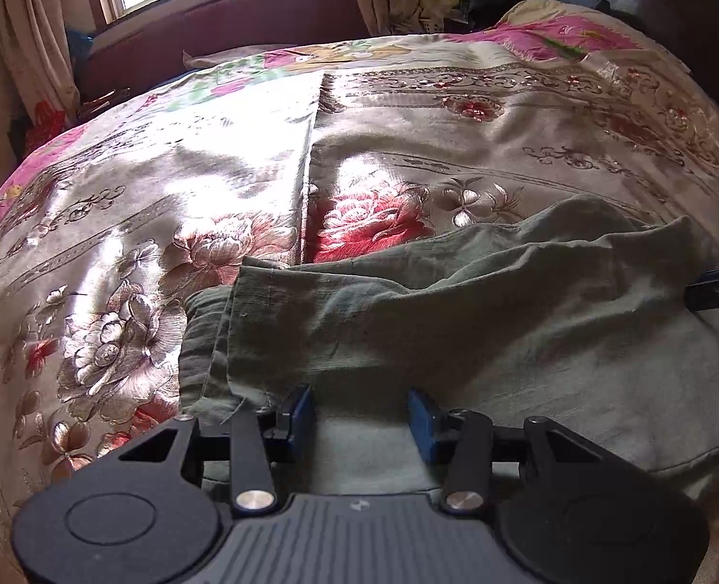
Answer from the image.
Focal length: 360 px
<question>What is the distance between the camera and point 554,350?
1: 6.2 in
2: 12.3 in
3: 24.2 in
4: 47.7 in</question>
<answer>1: 6.2 in</answer>
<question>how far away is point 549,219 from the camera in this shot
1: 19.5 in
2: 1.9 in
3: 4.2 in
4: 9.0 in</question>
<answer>4: 9.0 in</answer>
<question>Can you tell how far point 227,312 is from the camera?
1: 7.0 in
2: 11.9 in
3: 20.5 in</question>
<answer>1: 7.0 in</answer>
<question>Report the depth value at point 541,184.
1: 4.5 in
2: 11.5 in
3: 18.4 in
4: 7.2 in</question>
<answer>2: 11.5 in</answer>
